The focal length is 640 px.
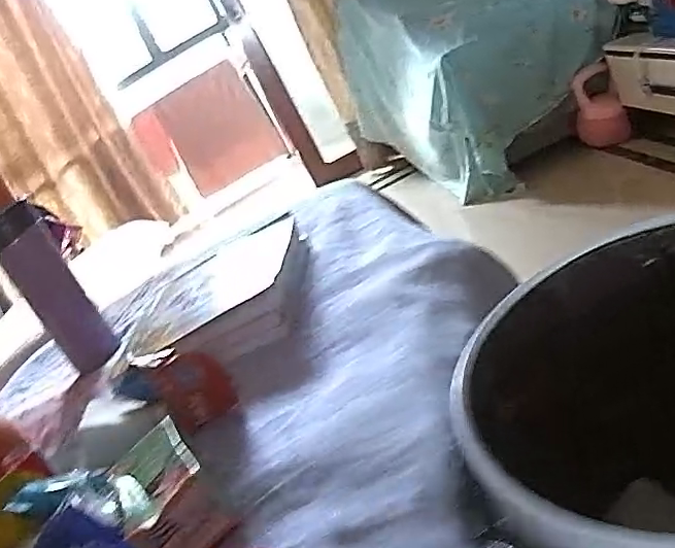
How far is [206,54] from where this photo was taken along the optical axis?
3.674 m

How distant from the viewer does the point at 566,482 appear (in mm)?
263

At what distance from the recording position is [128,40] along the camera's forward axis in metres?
3.544

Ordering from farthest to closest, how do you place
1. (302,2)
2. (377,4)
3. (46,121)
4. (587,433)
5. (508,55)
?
(46,121)
(302,2)
(377,4)
(508,55)
(587,433)

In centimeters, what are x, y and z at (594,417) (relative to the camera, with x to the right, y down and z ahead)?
(12.0, 6.6, 27.8)

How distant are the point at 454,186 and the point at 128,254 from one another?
1.099 metres

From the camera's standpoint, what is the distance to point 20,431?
51.4 cm

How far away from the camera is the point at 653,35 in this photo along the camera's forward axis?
59.28 inches

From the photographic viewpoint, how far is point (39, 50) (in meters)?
3.352

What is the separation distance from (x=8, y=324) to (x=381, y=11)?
169.2cm

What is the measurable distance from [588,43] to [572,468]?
1.716 m

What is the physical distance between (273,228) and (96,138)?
11.198ft

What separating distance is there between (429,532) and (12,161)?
12.944ft

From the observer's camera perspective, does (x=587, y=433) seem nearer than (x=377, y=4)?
Yes

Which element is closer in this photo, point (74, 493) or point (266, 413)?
point (74, 493)

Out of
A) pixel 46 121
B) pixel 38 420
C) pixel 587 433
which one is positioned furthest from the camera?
pixel 46 121

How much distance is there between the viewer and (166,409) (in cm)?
38.0

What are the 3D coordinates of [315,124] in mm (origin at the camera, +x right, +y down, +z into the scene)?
(-112, -658, 2763)

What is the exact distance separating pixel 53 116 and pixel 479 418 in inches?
152.00

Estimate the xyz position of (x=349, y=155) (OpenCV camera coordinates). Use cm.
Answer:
(4.1, -51.8, 275.7)

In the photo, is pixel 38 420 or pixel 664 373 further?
pixel 38 420

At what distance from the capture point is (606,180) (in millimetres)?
1570

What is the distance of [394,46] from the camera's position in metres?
2.008
